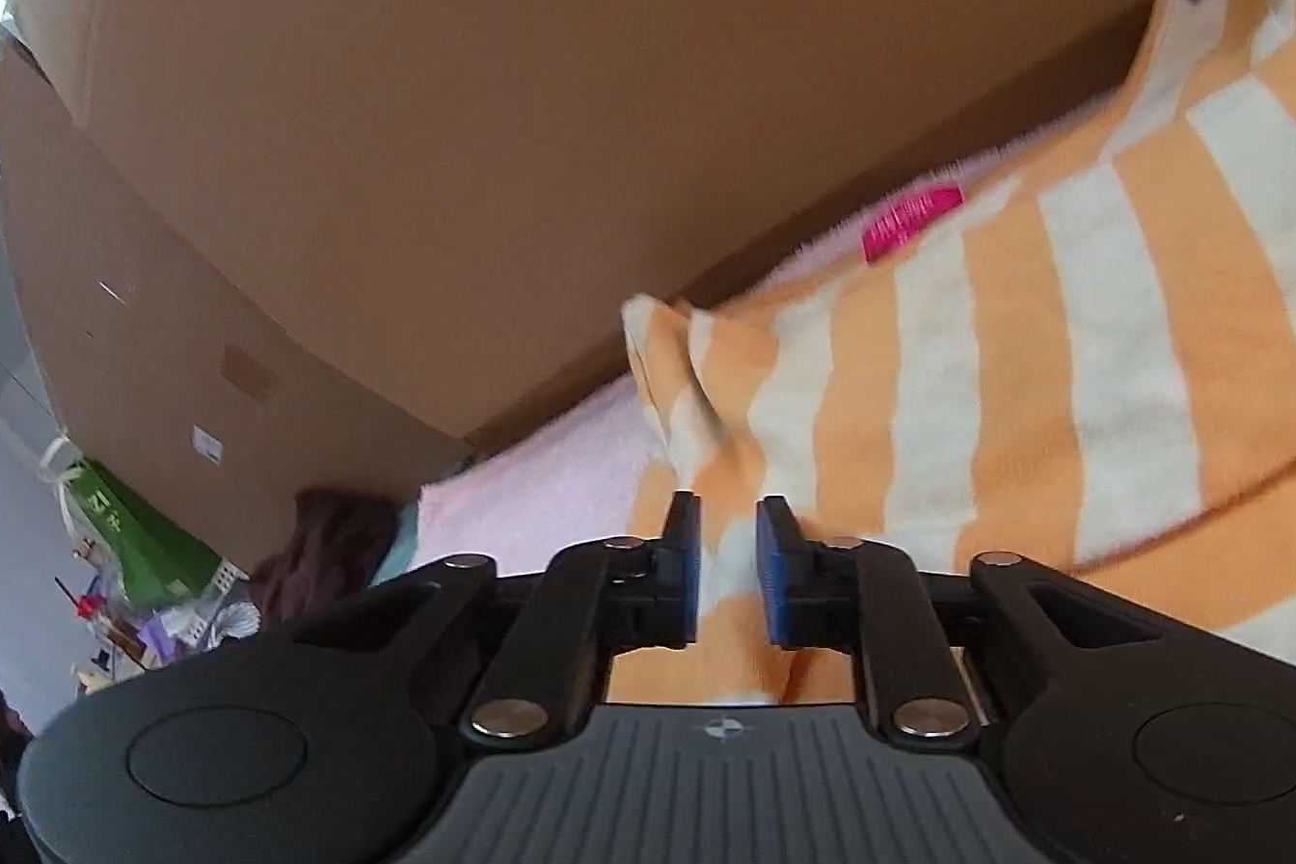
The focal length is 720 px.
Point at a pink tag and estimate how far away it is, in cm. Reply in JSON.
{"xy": [911, 221], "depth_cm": 25.0}
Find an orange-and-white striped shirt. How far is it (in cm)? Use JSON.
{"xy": [1151, 323], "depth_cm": 14.3}
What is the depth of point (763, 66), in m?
0.263
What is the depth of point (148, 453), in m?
0.747
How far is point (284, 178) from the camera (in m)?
0.341
